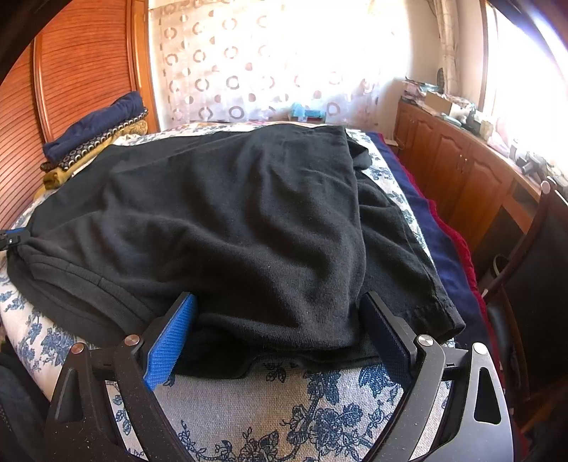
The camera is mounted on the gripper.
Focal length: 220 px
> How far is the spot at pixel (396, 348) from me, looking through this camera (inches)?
2.6 in
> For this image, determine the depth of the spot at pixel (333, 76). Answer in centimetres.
154.6 cm
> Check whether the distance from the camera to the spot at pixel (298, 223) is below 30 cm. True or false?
true
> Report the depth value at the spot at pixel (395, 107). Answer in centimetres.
163.7 cm
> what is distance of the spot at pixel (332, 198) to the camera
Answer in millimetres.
159 mm
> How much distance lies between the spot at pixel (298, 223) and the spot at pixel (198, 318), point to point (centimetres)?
8.1 cm
